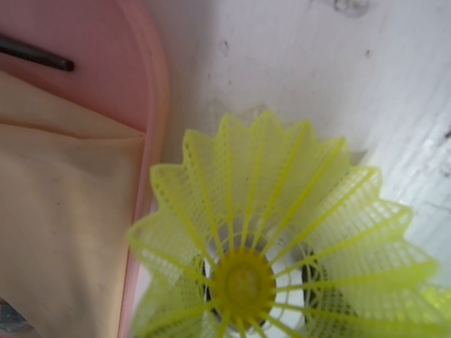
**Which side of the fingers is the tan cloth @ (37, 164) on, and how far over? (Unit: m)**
0.095 left

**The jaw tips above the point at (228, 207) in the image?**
no

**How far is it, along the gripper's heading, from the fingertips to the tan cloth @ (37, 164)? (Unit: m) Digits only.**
0.020

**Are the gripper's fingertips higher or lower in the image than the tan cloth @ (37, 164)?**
lower

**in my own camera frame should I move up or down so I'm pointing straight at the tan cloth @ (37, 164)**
up

